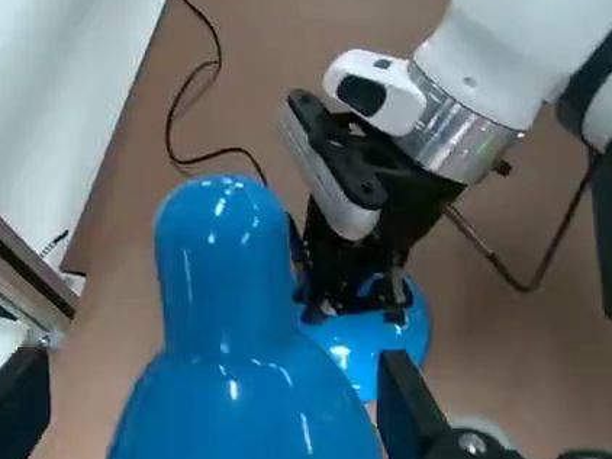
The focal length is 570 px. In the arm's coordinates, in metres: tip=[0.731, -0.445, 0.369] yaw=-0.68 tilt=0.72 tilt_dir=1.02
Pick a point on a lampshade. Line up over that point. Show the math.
Lampshade: at (244, 413)
Spot straight below the gripper: (232, 384)
Gap right in the image ≈ 0.004 m
Gap up in the image ≈ -0.008 m
Image right, in the arm's axes = (cos(yaw), sin(yaw)) = (cos(-0.68), sin(-0.68)) = (0.778, -0.629)
Image up, in the arm's axes = (-sin(yaw), cos(yaw)) = (0.629, 0.778)
Move = gap right * image right + gap up * image up = 0.004 * (0.778, -0.629) + (-0.008) * (0.629, 0.778) = (-0.002, -0.009) m
Target = tip + move = (0.731, -0.445) + (-0.002, -0.009) = (0.729, -0.454) m
Distance to move = sqrt((-0.002)^2 + (-0.009)^2) = 0.009 m
Lined up before moving (within 0.02 m)? 0.009 < 0.02, so yes
